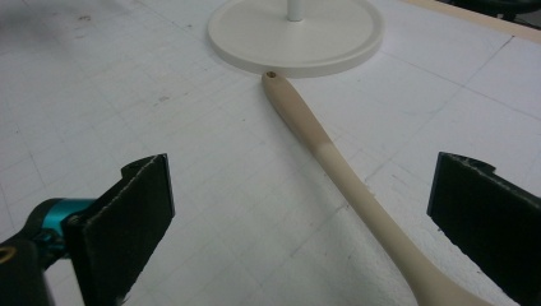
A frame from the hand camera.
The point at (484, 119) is 0.0 centimetres above the table.
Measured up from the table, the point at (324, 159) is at 1.8 centimetres.
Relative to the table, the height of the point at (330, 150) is 2.2 centimetres.
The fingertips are 7.1 centimetres off the table.
